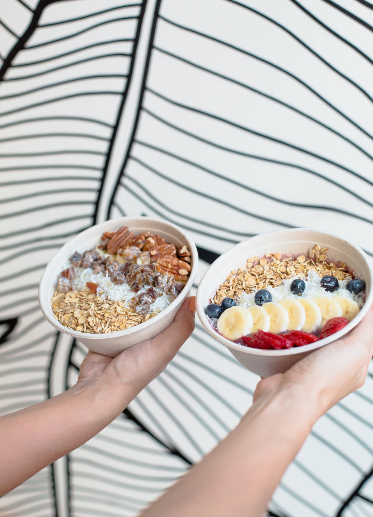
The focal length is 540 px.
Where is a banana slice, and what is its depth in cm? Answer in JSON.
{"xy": [235, 322], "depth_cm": 44.9}
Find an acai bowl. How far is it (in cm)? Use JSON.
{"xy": [113, 282], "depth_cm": 53.5}
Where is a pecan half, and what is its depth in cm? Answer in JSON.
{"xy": [173, 267], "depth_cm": 52.0}
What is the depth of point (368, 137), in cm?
56.4
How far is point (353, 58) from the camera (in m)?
0.534
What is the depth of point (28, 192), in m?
0.747
